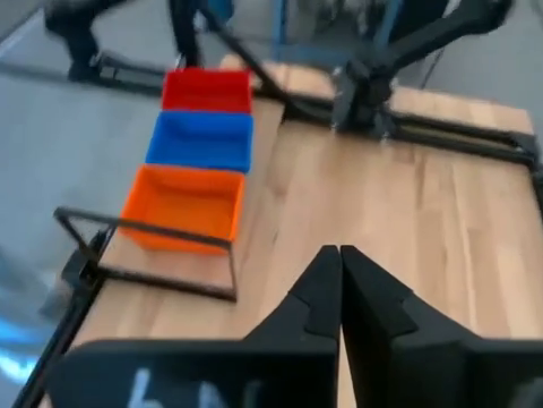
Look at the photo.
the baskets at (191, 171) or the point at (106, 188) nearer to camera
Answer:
baskets at (191, 171)
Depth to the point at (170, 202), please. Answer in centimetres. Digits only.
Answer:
58.9
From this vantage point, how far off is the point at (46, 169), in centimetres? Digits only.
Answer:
161.3
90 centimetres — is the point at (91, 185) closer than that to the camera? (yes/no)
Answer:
no
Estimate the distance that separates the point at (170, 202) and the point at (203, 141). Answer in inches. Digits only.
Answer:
5.4
